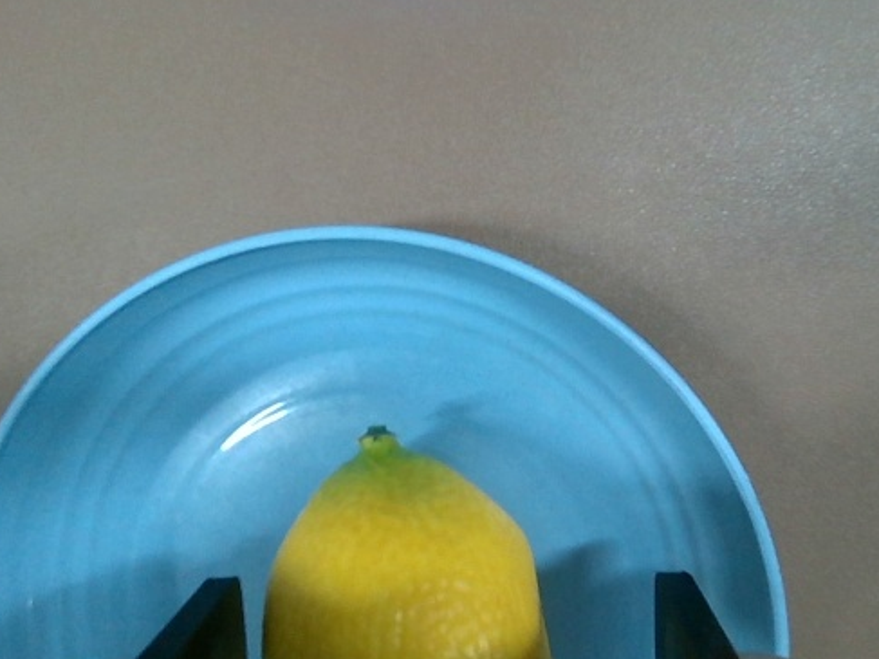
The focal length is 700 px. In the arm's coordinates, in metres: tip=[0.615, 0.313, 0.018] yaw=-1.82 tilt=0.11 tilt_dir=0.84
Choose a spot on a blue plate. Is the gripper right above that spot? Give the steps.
Blue plate: pixel (154, 463)
Where the gripper would land: (450, 584)
Error right in the picture ≈ -0.078 m
Error up in the picture ≈ 0.024 m
Picture right, in the arm's axes = (cos(yaw), sin(yaw)) = (cos(-1.82), sin(-1.82)) = (-0.247, -0.969)
Picture up, in the arm's axes = (-sin(yaw), cos(yaw)) = (0.969, -0.247)
Move = error right × picture right + error up × picture up = -0.078 × (-0.247, -0.969) + 0.024 × (0.969, -0.247) = (0.043, 0.070) m
Target = tip + move = (0.615, 0.313) + (0.043, 0.070) = (0.658, 0.383) m
Length of the move = √(0.043² + 0.070²) = 0.082 m
Lined up (within 0.02 m)? 0.082 ≥ 0.02, so no
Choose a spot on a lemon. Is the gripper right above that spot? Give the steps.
Lemon: pixel (407, 643)
Where the gripper would land: (450, 584)
Error right in the picture ≈ -0.002 m
Error up in the picture ≈ 0.007 m (as if seen from straight overhead; perspective puts the point's pixel below the landing spot)
Picture right, in the arm's axes = (cos(yaw), sin(yaw)) = (cos(-1.82), sin(-1.82)) = (-0.247, -0.969)
Picture up, in the arm's axes = (-sin(yaw), cos(yaw)) = (0.969, -0.247)
Move = error right × picture right + error up × picture up = -0.002 × (-0.247, -0.969) + 0.007 × (0.969, -0.247) = (0.007, 0.000) m
Target = tip + move = (0.615, 0.313) + (0.007, 0.000) = (0.622, 0.313) m
Length of the move = √(0.007² + 0.000²) = 0.007 m
Lined up (within 0.02 m)? 0.007 < 0.02, so yes
